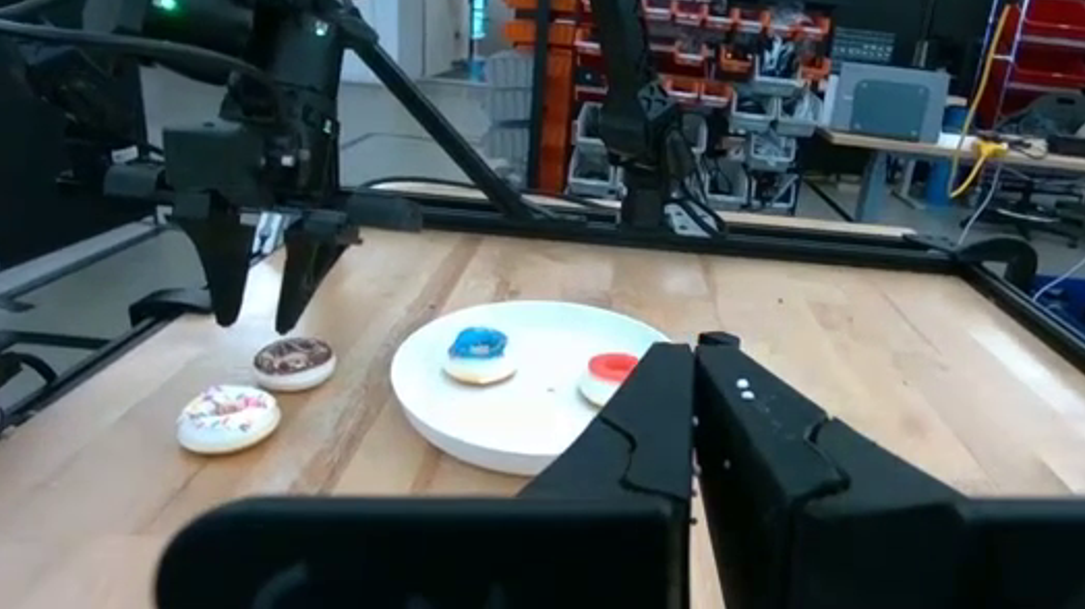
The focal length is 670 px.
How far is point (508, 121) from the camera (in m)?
2.54
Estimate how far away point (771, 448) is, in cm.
6.8
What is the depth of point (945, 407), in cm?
47.7
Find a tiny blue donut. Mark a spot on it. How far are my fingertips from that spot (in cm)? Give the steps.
Where the fingertips would meet: pixel (688, 357), depth ≈ 10.9 cm
Tiny blue donut: pixel (481, 342), depth ≈ 46.0 cm
Ahead = object depth − fingertip depth = 46.0 − 10.9 = 35.1 cm
Right of the fingertips ≈ -10.8 cm
Down from the fingertips ≈ 5.0 cm
Total distance = √(ahead² + right² + down²) = √(35.1² + (-10.8)² + 5.0²) = 37.1 cm
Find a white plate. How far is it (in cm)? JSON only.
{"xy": [504, 425], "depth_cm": 39.5}
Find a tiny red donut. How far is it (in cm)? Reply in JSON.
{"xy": [609, 365], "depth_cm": 44.6}
